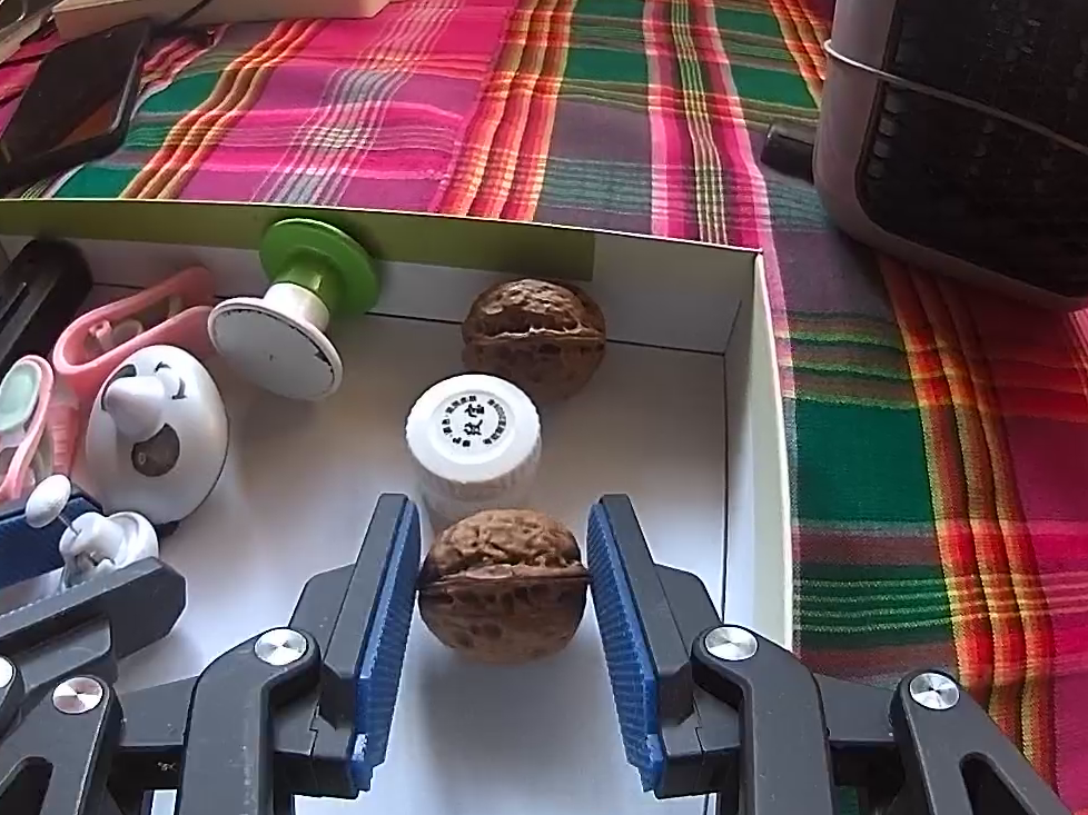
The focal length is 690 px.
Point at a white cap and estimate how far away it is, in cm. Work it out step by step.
Location: (474, 428)
Edge pixels: (413, 459), (540, 426)
Size in pixels = sqrt((540 - 413)**2 + (459 - 426)**2) = 131 px
True size ~ 2.5 cm
Depth = focal length * true size / size in pixels = 690 * 2.5 / 131 = 13.2 cm
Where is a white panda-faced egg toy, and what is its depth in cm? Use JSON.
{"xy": [158, 428], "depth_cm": 13.2}
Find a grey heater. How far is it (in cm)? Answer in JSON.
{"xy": [1024, 26], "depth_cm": 11.9}
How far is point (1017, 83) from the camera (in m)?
0.129
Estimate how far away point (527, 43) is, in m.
0.298
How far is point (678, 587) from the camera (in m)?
0.092
